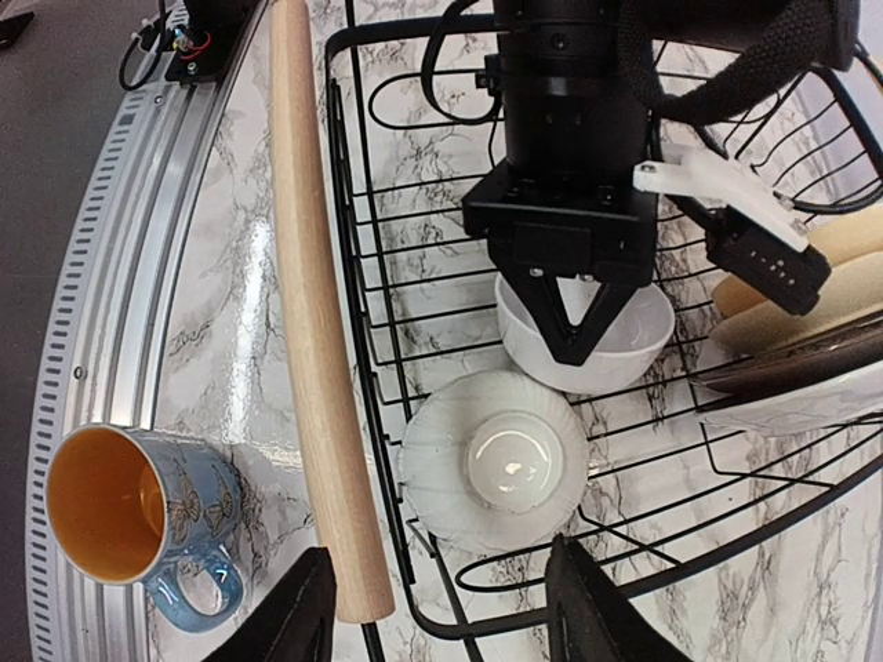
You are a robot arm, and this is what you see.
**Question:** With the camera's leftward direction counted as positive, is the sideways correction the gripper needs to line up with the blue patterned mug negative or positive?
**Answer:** positive

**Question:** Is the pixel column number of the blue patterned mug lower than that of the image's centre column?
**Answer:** yes

